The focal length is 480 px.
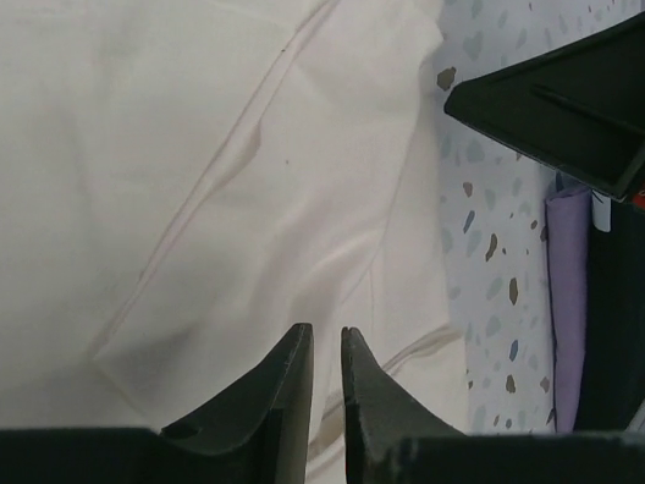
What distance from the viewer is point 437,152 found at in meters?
0.26

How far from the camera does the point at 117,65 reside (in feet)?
0.50

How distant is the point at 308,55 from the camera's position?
196 mm

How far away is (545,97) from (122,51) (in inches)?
5.99

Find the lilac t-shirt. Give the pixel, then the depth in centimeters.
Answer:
(568, 301), 35.7 centimeters

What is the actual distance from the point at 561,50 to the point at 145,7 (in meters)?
0.15

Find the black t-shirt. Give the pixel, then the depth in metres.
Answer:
(638, 313), 0.348 metres

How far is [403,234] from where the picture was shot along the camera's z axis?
0.25m

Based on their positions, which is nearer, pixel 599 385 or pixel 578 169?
pixel 578 169

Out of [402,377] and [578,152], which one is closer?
[578,152]

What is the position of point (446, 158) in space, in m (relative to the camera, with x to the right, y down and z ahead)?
(0.070, -0.047, 0.268)

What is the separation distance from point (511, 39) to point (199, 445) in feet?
1.04

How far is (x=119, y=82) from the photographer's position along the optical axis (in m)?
0.15

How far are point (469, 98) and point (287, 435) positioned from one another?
6.36 inches

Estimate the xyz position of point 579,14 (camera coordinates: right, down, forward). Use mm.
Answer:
(203, -180, 366)

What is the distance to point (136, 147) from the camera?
15.8 centimetres

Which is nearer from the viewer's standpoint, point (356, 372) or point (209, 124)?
point (356, 372)

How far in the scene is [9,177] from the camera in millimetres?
137

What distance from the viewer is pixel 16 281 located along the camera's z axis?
14.0 cm
